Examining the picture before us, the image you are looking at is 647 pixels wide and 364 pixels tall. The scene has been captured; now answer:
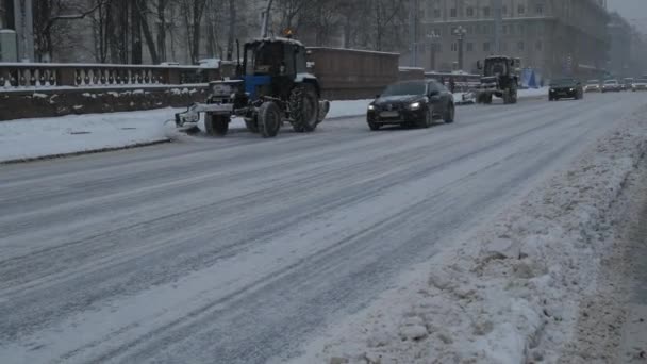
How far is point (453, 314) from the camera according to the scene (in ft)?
15.9

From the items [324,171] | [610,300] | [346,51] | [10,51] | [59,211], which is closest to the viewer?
[610,300]

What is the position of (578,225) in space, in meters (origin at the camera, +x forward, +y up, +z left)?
(7.35, -0.43, -2.57)

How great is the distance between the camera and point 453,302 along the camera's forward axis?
16.7 feet

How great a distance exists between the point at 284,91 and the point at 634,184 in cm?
1155

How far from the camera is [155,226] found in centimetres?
796

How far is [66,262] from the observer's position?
6.48 meters

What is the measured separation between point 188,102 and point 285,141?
38.3 feet

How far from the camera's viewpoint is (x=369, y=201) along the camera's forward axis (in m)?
9.38

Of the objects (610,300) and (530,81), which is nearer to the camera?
(610,300)

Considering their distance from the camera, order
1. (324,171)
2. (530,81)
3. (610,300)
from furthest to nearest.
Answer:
(530,81)
(324,171)
(610,300)

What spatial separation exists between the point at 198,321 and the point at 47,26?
118ft

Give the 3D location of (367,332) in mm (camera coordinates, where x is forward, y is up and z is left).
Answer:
(4711, -972, -285)

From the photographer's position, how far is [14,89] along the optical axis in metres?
21.0

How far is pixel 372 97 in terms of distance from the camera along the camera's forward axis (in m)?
43.2

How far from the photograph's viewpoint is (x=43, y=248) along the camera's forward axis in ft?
22.9

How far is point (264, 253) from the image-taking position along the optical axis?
6.78 meters

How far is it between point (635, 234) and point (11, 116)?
18.2 m

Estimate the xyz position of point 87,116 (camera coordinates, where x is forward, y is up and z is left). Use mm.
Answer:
(22641, 2030, 7312)

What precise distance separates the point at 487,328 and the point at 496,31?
53.6 metres

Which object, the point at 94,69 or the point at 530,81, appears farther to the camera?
the point at 530,81

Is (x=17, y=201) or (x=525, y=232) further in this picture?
(x=17, y=201)

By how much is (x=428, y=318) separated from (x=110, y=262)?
10.1 feet
